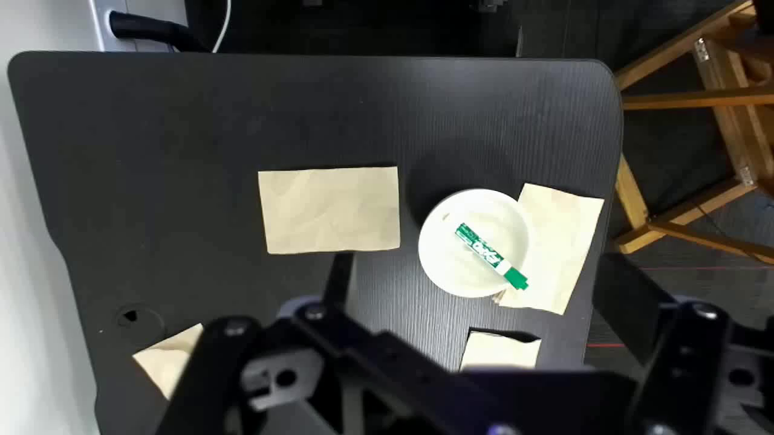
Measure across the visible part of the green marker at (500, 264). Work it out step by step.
Actual size ~ 10.5 cm
Edge pixels: (458, 226), (525, 287)
Size in pixels = sqrt((525 - 458)**2 + (287 - 226)**2) = 91 px
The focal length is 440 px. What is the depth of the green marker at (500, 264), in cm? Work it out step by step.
Depth = focal length * actual size / size in pixels = 440 * 10.5 / 91 = 50.8 cm
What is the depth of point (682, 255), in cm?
167.3
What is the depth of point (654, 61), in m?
1.324
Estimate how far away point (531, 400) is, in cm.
8.7
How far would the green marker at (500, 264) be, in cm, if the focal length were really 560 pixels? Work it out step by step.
Depth = focal length * actual size / size in pixels = 560 * 10.5 / 91 = 64.6 cm
